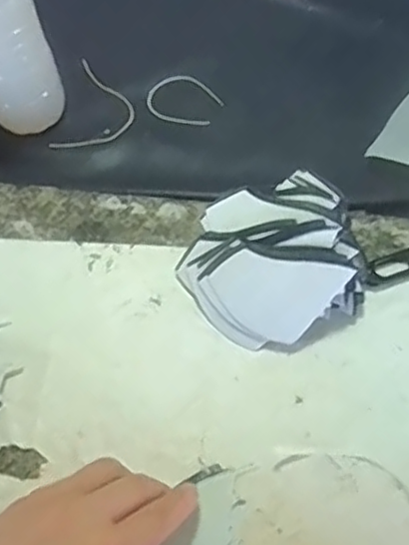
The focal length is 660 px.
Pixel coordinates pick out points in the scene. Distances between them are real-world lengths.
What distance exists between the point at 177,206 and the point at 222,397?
0.505ft

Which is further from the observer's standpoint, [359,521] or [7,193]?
[7,193]

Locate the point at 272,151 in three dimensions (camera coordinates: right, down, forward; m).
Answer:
(0.058, -0.103, 0.552)

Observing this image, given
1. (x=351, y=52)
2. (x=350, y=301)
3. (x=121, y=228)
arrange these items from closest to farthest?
1. (x=350, y=301)
2. (x=121, y=228)
3. (x=351, y=52)

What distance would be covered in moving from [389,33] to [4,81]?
0.358 meters

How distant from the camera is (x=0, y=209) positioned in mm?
510

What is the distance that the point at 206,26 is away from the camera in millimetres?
638

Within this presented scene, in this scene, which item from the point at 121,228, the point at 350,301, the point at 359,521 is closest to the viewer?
the point at 359,521

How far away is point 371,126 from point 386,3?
0.174 metres

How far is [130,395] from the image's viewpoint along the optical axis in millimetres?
439

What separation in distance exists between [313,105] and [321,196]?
0.149 metres

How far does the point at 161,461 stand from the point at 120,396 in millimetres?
51

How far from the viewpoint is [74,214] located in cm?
50.6

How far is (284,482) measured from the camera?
0.408m

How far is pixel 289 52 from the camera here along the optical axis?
2.004ft

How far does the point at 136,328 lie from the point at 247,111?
0.232 meters

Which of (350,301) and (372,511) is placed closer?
(372,511)

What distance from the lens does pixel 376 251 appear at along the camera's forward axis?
0.484 m

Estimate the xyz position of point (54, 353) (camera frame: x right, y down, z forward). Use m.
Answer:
(-0.100, 0.054, 0.456)

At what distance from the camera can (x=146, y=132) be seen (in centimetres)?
57.3

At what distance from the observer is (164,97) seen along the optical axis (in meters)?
0.594

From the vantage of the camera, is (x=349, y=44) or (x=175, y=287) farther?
(x=349, y=44)

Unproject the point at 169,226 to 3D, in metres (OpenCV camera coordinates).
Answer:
(-0.026, -0.035, 0.499)
